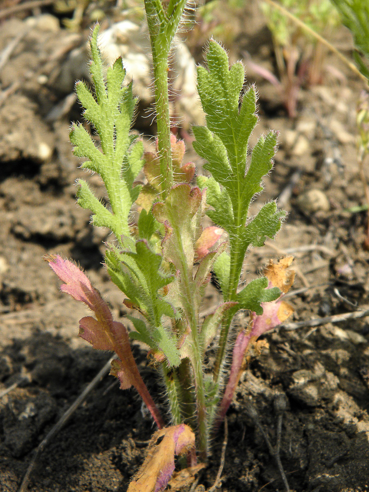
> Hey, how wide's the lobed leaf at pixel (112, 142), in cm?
~1.6 cm
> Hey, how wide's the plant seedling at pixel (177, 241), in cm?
~5.3 cm
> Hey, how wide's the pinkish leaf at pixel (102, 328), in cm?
~0.9 cm
